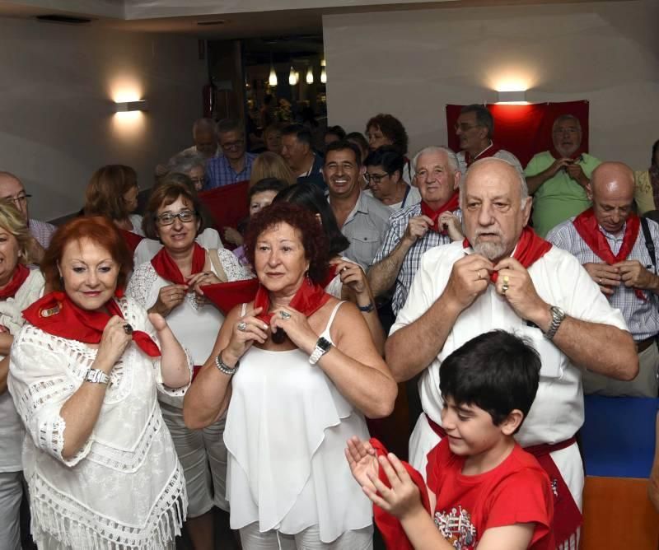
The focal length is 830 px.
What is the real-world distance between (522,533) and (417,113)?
317 inches

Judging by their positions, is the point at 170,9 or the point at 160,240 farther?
the point at 170,9

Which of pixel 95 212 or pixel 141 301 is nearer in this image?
pixel 141 301

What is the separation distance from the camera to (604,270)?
144 inches

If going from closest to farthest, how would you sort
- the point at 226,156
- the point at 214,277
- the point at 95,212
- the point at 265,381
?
1. the point at 265,381
2. the point at 214,277
3. the point at 95,212
4. the point at 226,156

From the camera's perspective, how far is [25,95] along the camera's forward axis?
25.4 ft

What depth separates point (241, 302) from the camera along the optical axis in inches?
123

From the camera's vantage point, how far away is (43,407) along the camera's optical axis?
8.44ft

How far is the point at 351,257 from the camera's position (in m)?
4.66

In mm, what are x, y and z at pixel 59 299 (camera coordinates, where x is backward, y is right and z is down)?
(-2742, -894, 81)

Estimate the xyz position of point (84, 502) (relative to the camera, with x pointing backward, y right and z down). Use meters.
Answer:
(-2.70, -0.80, 0.74)

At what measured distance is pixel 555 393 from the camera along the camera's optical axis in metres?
2.62

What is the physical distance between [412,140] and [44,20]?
4.18 meters

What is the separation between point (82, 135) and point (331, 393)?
23.7 feet

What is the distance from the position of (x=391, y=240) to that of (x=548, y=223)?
6.62 feet

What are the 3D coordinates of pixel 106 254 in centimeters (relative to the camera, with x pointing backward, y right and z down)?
(-278, -75, -7)

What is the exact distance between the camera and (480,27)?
9328 millimetres

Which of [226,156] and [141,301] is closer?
[141,301]

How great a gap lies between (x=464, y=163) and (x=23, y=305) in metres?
4.01

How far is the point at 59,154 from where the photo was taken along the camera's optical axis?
27.7ft

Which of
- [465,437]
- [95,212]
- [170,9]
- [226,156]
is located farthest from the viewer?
[170,9]

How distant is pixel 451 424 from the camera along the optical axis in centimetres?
209

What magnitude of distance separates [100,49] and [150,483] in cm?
792
